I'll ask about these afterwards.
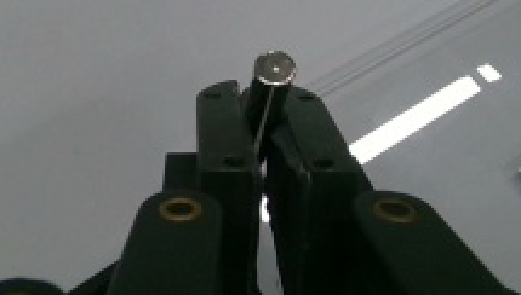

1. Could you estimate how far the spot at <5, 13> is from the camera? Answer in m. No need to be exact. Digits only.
0.15
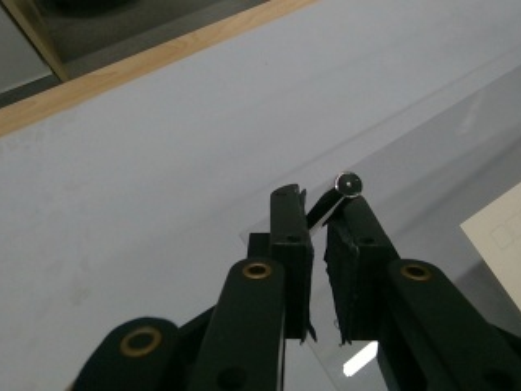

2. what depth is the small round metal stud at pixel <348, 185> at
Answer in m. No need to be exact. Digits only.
0.09
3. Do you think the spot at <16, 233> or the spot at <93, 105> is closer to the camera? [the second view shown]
spot at <16, 233>
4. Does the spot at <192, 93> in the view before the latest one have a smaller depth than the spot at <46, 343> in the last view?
Yes
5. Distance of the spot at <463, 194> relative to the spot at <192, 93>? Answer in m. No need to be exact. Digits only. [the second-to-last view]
0.08
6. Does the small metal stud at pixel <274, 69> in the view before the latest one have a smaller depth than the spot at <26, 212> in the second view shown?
Yes
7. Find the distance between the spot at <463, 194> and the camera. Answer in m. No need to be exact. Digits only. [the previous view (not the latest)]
0.15
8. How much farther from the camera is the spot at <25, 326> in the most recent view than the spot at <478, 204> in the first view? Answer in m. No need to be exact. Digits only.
0.08
